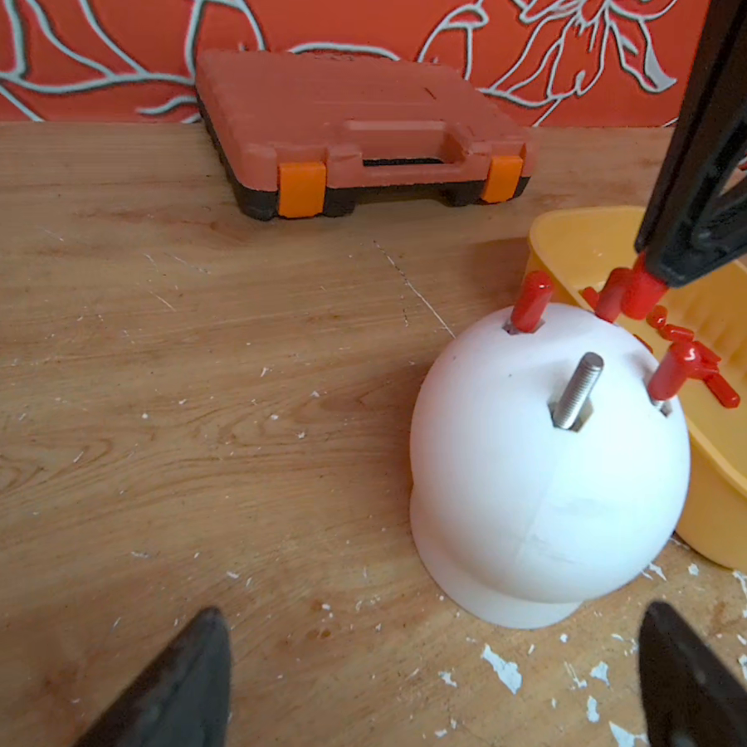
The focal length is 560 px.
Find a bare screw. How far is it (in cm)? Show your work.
Position in the image: (566, 409)
Opposite edges: (557, 426), (597, 355)
Apparent size = sqrt((597 - 557)^2 + (426 - 355)^2) = 81 px
Real size ≈ 2.7 cm
Distance from the camera = focal length * real size / apparent size = 560 * 2.7 / 81 = 18.7 cm
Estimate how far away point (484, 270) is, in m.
0.443
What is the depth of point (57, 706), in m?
0.192
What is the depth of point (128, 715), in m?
0.071
